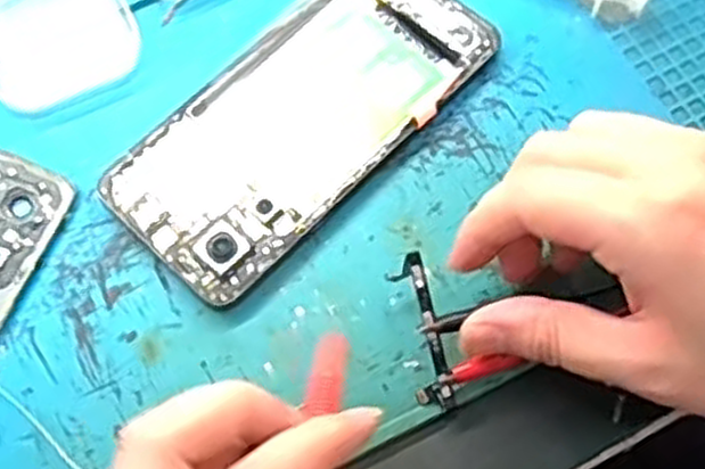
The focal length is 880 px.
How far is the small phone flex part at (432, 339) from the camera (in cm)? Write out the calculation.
Edge pixels: (408, 253), (445, 410)
Actual size: about 5.5 cm
Apparent size = sqrt((445 - 408)^2 + (410 - 253)^2) = 161 px
Depth = focal length * actual size / apparent size = 880 * 5.5 / 161 = 30.1 cm
